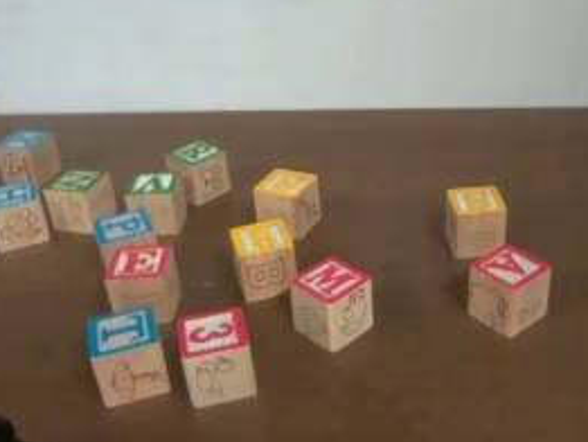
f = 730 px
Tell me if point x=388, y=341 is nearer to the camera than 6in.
no
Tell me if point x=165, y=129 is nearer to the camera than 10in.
no
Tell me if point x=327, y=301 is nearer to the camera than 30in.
yes
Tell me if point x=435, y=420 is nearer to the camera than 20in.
yes
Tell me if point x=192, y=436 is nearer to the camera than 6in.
no
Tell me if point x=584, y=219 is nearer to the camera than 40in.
yes
